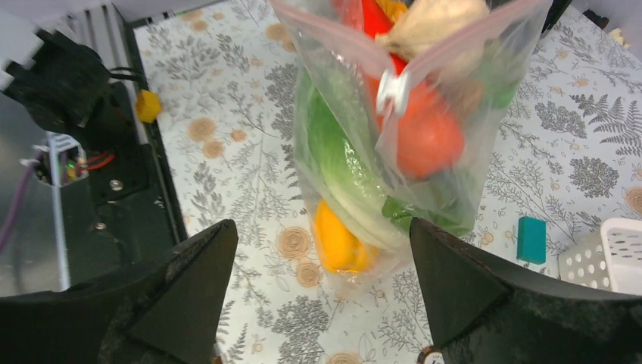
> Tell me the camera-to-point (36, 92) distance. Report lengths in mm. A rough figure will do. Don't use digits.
three hundred twenty-four millimetres
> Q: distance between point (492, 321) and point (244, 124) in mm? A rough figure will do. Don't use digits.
four hundred thirty-two millimetres
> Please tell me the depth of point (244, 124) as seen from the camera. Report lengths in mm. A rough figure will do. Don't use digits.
four hundred sixty-three millimetres
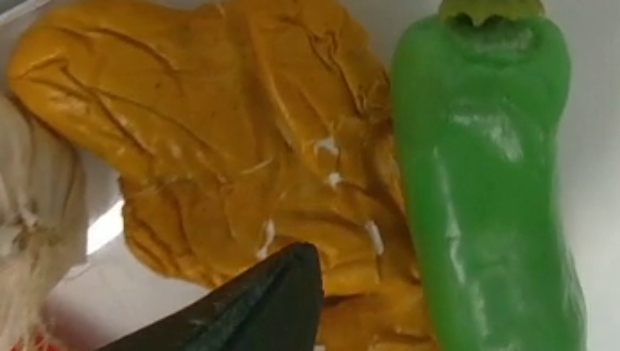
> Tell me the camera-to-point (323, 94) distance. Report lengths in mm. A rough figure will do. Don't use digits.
one hundred fifty-four millimetres
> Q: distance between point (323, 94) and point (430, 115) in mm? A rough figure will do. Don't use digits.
twenty-seven millimetres
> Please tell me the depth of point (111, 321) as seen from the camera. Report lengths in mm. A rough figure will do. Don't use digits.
one hundred eighty-nine millimetres
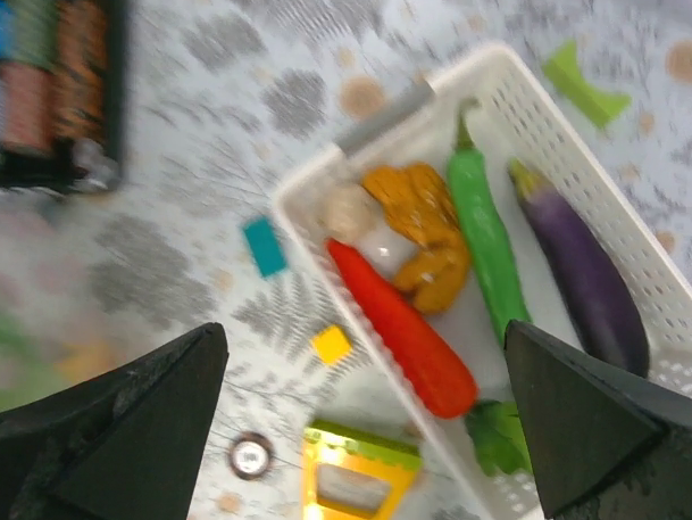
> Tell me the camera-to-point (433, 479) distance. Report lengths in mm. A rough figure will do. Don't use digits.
four hundred eight millimetres
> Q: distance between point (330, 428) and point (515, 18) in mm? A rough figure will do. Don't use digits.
three hundred ninety-six millimetres
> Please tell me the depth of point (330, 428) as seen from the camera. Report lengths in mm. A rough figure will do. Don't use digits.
four hundred seven millimetres
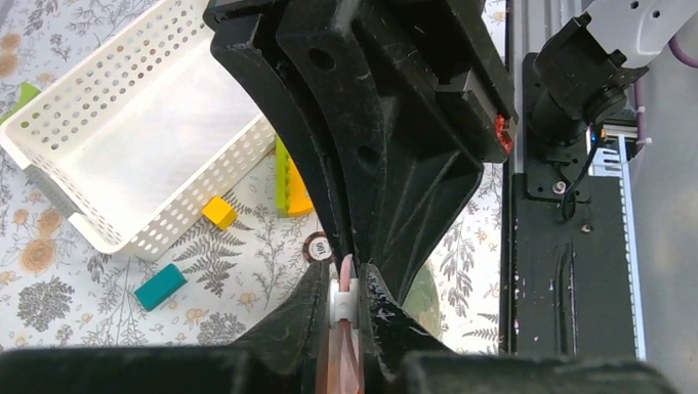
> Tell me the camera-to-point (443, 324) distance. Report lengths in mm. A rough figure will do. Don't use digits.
four hundred fifty-three millimetres
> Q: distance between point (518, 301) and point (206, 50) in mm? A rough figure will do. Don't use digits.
five hundred millimetres
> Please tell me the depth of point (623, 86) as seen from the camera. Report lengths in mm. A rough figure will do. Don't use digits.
four hundred nine millimetres
